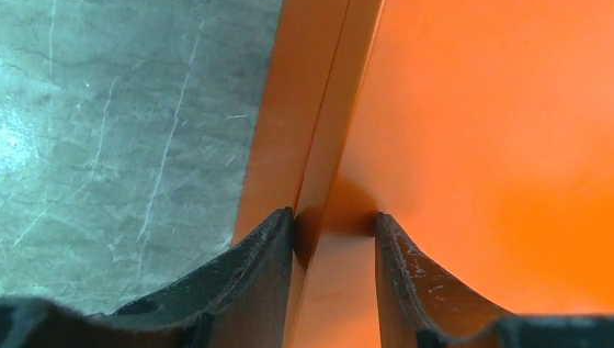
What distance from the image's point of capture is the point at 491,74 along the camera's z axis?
14.0cm

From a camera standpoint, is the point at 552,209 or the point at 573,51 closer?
the point at 573,51

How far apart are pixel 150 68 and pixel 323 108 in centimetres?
6.7

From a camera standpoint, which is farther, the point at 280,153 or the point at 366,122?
the point at 280,153

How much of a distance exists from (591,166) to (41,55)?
0.200 meters

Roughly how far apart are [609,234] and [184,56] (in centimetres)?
19.8

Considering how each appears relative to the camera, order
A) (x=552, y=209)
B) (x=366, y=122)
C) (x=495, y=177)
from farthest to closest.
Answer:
(x=552, y=209) → (x=495, y=177) → (x=366, y=122)

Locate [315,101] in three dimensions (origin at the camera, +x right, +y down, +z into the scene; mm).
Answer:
(3, -22, 146)

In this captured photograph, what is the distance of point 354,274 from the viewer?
6.02 inches

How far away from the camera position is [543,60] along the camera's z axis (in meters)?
0.145

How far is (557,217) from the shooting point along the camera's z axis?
18.4 centimetres

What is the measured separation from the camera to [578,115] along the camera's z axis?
0.163 meters

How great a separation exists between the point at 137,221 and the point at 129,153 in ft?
0.098

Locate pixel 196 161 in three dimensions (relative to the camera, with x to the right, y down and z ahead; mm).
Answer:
(-43, -5, 191)

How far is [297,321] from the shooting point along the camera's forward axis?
0.499 feet

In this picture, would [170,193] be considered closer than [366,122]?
No

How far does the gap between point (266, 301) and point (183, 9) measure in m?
0.107

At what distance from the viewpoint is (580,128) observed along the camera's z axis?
166 mm

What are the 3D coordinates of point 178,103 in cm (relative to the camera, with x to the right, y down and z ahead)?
(-4.6, -2.6, 17.7)

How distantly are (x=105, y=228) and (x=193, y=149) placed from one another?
4.5 cm

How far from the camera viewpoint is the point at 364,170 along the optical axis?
137 millimetres

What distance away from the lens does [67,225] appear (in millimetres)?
184

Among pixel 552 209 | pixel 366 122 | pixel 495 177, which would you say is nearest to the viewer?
pixel 366 122
